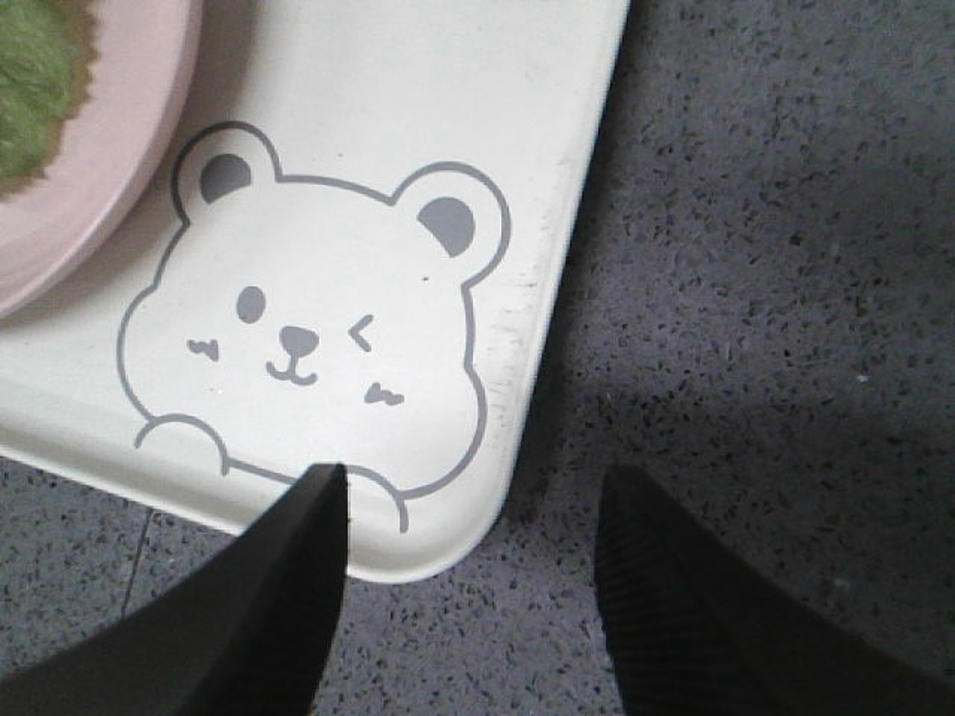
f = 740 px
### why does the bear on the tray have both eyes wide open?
it doesn't, one of the bear's eyes is winking.

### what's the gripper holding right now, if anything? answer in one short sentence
the gripper isn't holding anything, its fingers are open with nothing between them.

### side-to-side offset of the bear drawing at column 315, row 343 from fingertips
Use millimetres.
left 44

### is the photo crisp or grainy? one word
grainy

